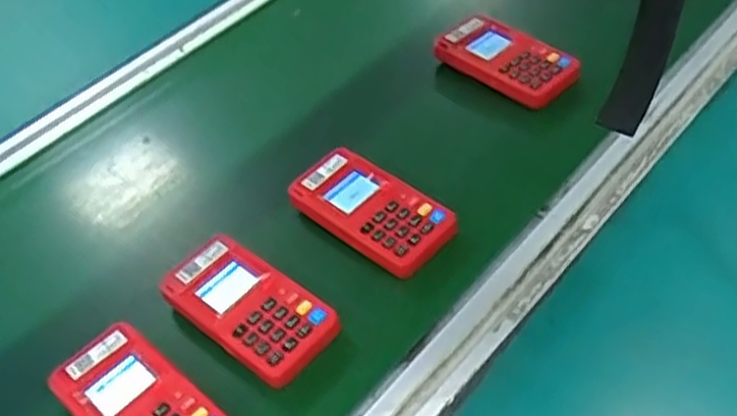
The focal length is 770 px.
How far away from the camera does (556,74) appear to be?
0.638 m

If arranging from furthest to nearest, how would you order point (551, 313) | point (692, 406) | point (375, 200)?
1. point (375, 200)
2. point (551, 313)
3. point (692, 406)

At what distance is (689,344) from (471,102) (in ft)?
0.915

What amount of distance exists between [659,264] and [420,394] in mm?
179

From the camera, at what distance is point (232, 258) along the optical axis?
536mm

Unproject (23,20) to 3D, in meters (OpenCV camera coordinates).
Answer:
(-1.091, -0.591, 2.424)

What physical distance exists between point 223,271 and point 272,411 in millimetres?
105

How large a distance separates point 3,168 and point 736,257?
0.605 metres

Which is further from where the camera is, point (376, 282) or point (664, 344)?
point (376, 282)

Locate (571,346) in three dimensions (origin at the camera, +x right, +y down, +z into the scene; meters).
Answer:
(0.125, 0.085, 0.472)

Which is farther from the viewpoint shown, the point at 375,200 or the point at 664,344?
the point at 375,200

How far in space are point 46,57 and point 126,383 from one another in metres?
2.272

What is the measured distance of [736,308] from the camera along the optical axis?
0.471m

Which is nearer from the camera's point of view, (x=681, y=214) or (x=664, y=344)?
(x=664, y=344)

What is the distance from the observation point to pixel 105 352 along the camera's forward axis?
49.2 centimetres

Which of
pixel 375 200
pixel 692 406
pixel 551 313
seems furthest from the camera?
pixel 375 200

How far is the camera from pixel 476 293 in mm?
515

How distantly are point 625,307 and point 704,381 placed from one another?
0.063 meters

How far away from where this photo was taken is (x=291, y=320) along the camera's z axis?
497 millimetres

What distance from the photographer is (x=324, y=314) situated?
19.60 inches

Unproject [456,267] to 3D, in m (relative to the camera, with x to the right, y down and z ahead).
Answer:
(0.062, 0.042, 0.537)

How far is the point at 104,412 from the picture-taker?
464 millimetres

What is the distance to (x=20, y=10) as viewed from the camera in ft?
7.905
